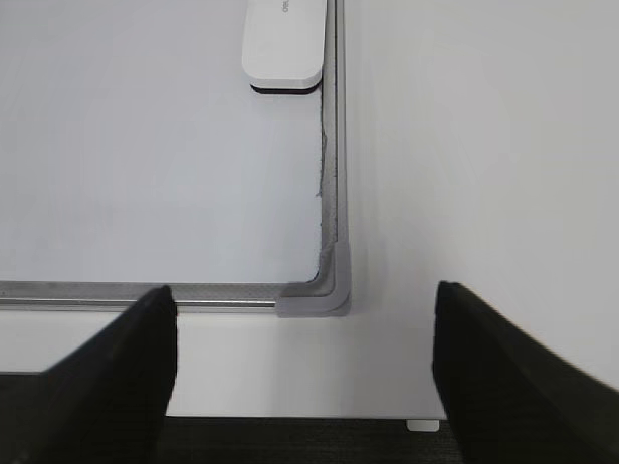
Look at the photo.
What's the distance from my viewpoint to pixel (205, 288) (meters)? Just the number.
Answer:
0.323
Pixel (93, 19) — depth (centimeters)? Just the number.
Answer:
42.9
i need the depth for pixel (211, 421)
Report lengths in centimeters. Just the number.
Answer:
30.3
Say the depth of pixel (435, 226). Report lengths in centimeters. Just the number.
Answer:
34.4
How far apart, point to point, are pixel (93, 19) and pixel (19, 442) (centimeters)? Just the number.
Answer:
44.9
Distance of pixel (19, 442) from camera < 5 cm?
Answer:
No
